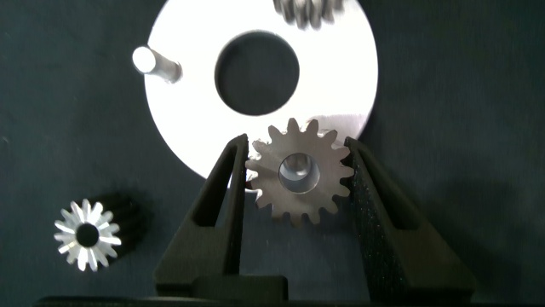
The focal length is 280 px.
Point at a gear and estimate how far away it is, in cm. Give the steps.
Location: (294, 190)
Edge pixels: (288, 123), (314, 223)
Apparent size = √((314 − 288)² + (223 − 123)²) = 103 px
True size ≈ 4.0 cm
Depth = focal length × true size / apparent size = 280 × 4.0 / 103 = 10.9 cm
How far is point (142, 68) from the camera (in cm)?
14.0
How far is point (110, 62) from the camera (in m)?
0.18
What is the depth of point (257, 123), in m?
0.16
